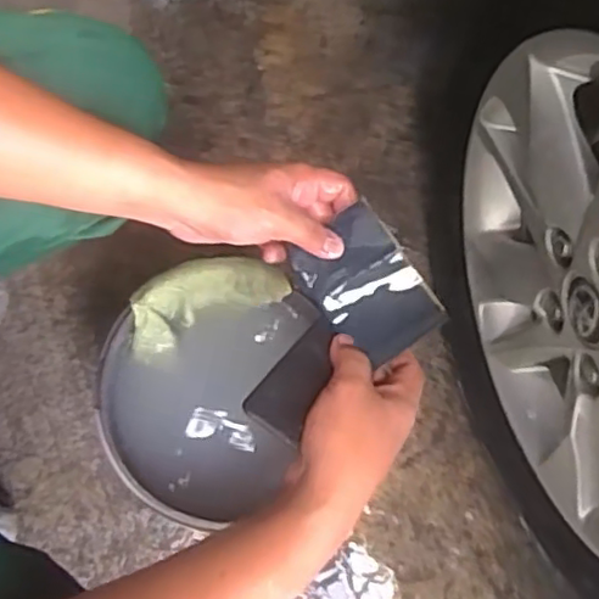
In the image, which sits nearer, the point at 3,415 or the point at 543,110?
the point at 543,110

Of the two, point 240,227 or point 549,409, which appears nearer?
point 240,227

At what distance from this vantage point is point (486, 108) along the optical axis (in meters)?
0.692

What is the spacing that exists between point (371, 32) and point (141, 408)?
60.8 centimetres

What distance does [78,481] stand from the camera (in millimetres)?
828

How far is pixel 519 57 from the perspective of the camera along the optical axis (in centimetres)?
61.0

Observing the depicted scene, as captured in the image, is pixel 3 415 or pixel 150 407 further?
pixel 3 415

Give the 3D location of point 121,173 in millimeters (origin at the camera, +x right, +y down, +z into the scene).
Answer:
(-120, -85, 486)

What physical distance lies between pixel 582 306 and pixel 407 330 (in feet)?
0.566

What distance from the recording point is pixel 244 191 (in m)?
0.499

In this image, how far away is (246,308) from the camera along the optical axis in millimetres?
699

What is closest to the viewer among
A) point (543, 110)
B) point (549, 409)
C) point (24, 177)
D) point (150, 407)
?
point (24, 177)

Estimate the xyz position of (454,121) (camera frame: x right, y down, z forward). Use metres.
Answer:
(0.198, -0.230, 0.964)

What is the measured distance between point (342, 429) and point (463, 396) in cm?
44.4

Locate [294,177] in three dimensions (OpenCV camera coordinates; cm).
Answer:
(-0.4, -8.7, 52.4)

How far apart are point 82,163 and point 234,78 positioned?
0.529m

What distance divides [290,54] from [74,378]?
1.654 ft

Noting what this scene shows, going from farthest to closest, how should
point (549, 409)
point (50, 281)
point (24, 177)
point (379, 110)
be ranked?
point (379, 110)
point (50, 281)
point (549, 409)
point (24, 177)

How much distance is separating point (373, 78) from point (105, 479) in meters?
0.607

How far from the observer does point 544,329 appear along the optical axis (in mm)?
695

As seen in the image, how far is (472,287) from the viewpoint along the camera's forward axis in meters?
0.826

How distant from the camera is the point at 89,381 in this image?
85.0cm

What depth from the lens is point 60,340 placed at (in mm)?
858
